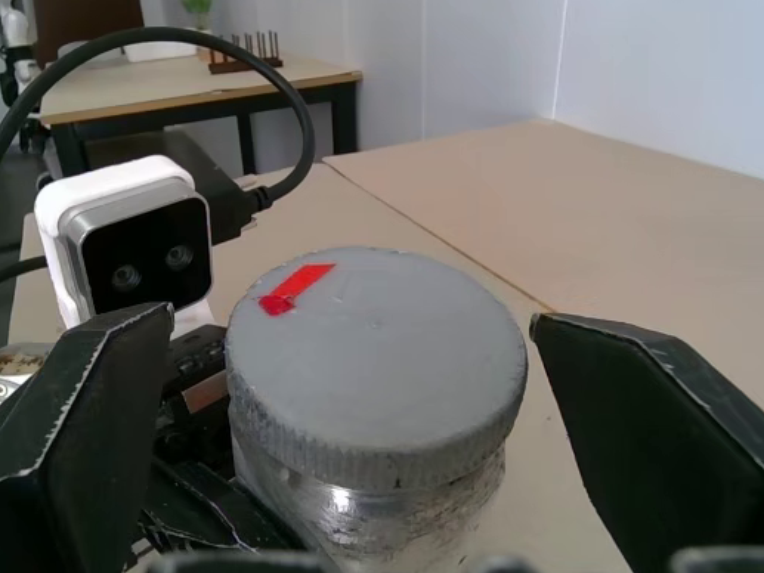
Question: the depth at the grey lid?
1) 0.088 m
2) 0.133 m
3) 0.058 m
Answer: 1

Question: Let me know whether the grey lid exceeds 0.03 m in width.
1) Yes
2) No
Answer: 1

